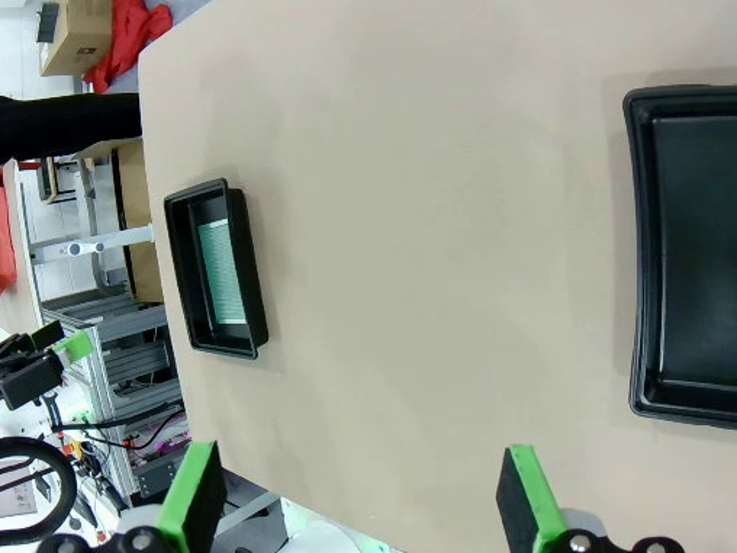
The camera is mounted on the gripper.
Please tell me the depth of pixel (392,308) as seen from the camera. In inches, please. Return JSON.

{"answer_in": 16.9}

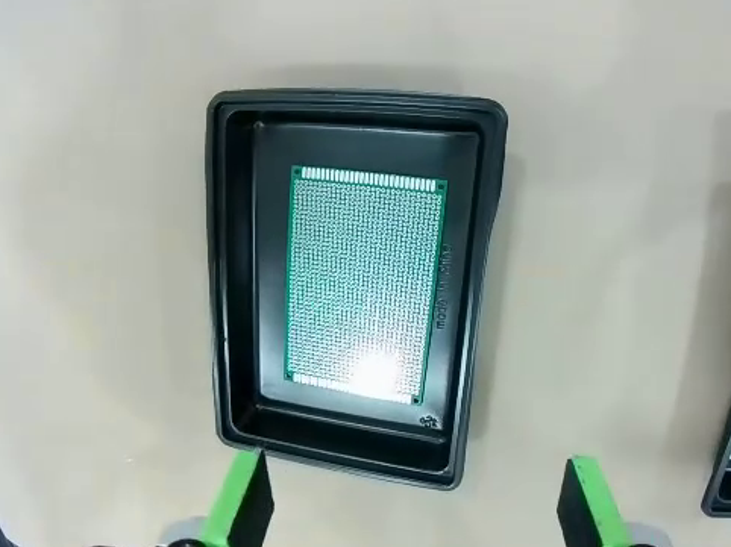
Please tell me the depth of pixel (285,135) as seen from the camera. In inches, please. Return JSON.

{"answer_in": 10.6}

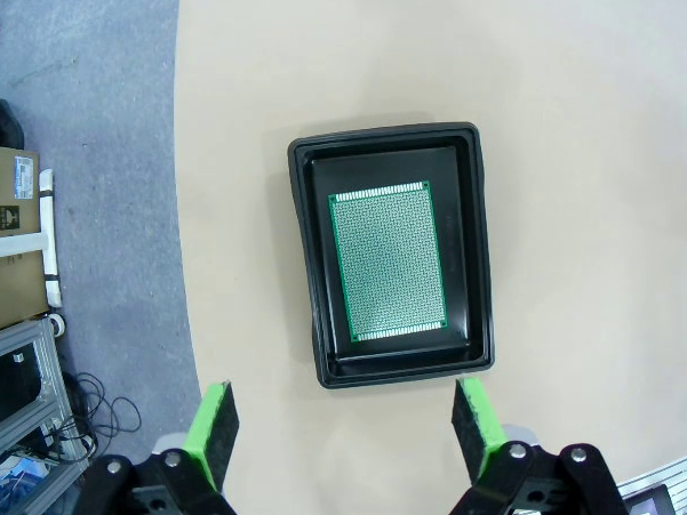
Please tell me the depth of pixel (556,489) as seen from the camera. In inches, please. Return JSON.

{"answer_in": 3.4}

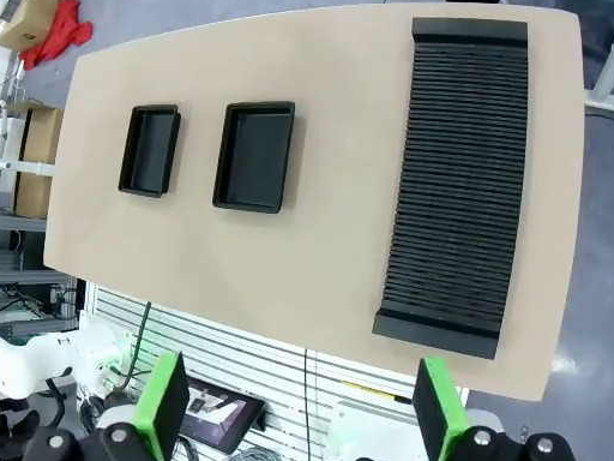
Please tell me the depth of pixel (126,204) as seen from the camera. In inches, please. Return JSON.

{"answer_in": 35.0}

